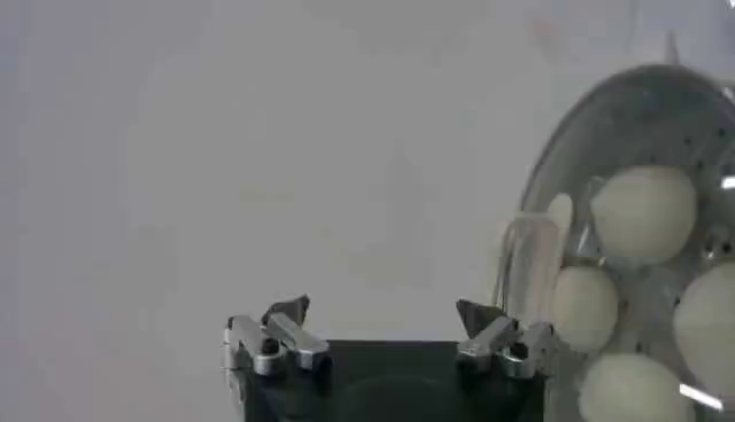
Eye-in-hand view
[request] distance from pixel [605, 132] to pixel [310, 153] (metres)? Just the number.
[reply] 0.419
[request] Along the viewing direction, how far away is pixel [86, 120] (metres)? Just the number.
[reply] 0.607
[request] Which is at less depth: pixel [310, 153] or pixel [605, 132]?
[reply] pixel [605, 132]
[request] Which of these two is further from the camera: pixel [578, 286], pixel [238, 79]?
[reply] pixel [238, 79]
